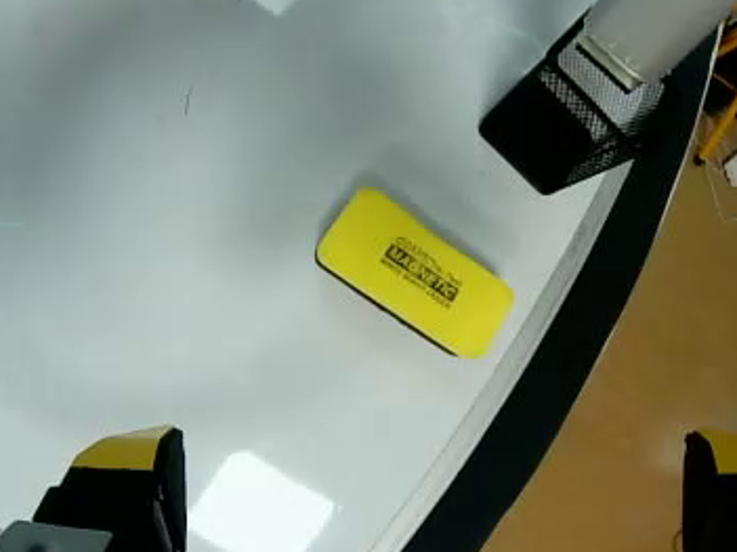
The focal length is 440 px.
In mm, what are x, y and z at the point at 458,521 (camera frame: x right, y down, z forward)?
(54, 163, 256)

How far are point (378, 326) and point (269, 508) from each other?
13.1 centimetres

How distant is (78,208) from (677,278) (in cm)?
160.0

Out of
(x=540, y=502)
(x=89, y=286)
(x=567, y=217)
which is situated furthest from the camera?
(x=540, y=502)

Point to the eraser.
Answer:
(414, 267)

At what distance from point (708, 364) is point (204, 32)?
1.743 m

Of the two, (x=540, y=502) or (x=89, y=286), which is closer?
(x=89, y=286)

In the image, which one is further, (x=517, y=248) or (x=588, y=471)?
(x=588, y=471)

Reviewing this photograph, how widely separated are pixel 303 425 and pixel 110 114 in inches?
8.96

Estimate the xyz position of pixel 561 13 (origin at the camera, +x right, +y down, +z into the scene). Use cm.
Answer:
(16.3, -23.1, 31.2)

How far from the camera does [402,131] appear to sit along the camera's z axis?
0.893 ft

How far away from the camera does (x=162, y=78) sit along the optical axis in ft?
0.810

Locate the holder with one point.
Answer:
(565,116)

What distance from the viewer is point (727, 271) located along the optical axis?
130.4cm

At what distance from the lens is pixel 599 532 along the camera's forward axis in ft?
3.640

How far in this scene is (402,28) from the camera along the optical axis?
11.03 inches

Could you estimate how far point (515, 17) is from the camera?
0.987 feet

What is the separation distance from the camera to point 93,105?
0.237 metres

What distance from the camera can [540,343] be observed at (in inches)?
10.89
